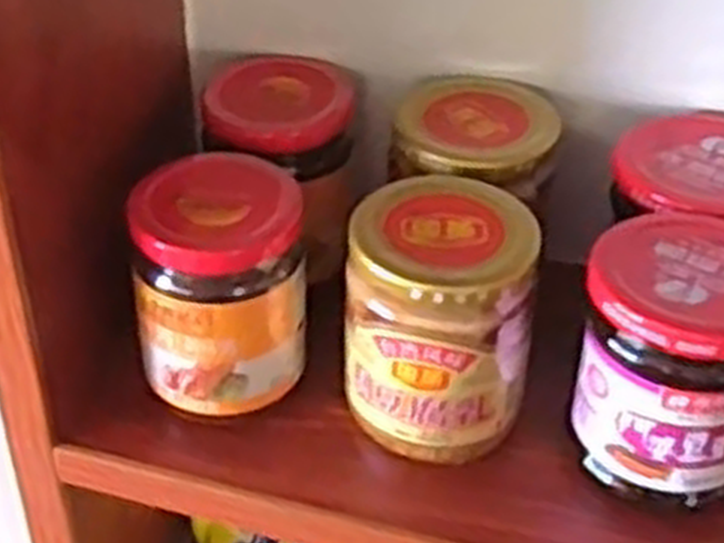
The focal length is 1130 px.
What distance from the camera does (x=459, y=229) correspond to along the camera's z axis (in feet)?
1.35

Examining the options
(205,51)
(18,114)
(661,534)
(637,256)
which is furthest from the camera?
(205,51)

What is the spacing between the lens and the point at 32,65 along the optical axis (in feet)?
1.19

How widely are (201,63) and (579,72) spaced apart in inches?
6.51

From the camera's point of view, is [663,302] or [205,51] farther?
[205,51]

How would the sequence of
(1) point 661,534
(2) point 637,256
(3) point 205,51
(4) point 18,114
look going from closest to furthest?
(4) point 18,114 < (2) point 637,256 < (1) point 661,534 < (3) point 205,51

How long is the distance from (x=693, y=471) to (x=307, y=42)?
23.6cm

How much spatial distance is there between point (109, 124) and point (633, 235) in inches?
7.70

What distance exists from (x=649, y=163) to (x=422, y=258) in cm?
10.6

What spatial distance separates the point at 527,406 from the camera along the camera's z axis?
462mm

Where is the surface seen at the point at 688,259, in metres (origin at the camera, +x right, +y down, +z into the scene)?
(0.108, -0.005, 0.404)

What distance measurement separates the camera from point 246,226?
16.30 inches

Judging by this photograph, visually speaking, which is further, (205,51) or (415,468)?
(205,51)

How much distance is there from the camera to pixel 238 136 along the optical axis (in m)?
0.47

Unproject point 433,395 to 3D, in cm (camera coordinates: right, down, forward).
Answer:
(2.4, 4.3, 41.5)

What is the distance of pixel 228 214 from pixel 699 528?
0.20m

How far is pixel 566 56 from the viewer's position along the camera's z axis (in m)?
0.48

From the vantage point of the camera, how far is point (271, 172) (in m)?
0.43

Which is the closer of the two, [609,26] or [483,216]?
[483,216]

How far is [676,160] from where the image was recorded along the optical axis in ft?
1.48

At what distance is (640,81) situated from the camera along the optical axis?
481 mm

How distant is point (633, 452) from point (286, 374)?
126mm

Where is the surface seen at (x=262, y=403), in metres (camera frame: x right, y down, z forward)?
(-0.039, 0.051, 0.447)
